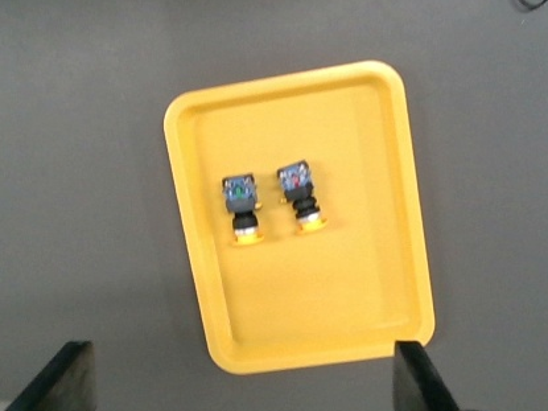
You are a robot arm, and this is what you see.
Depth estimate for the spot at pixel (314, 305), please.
62.1 cm
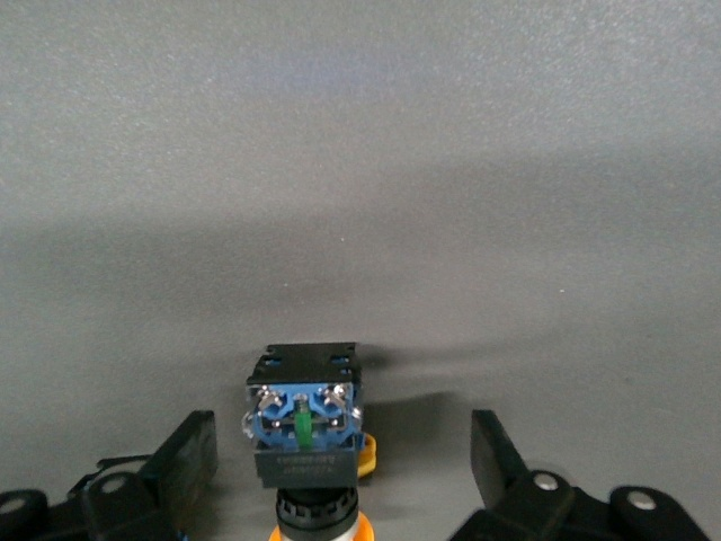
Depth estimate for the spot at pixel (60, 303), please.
15.7 cm
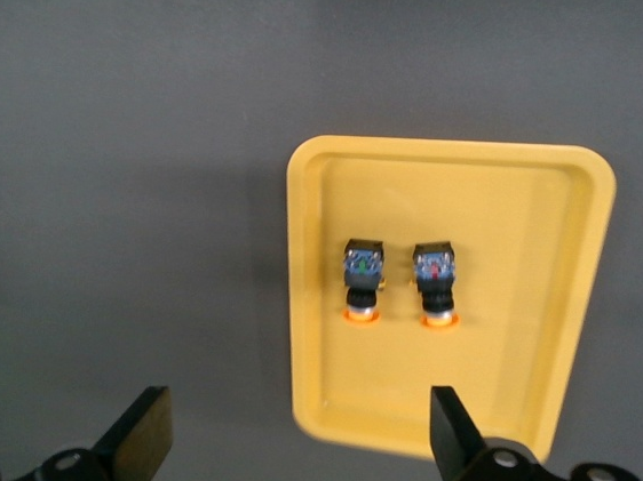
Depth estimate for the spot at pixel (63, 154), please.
47.6 cm
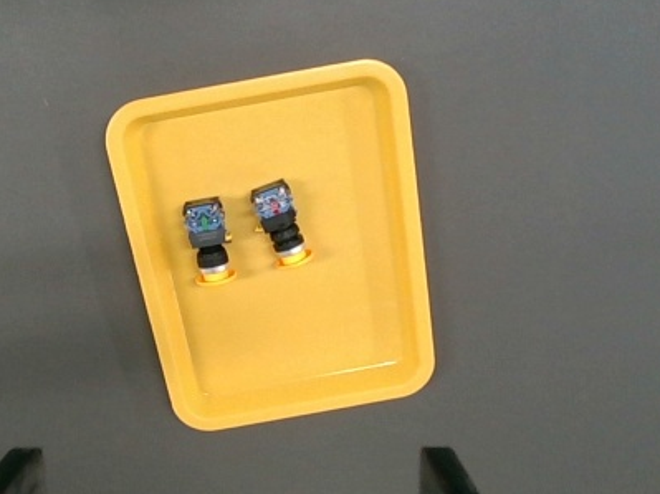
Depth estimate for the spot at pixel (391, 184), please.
60.6 cm
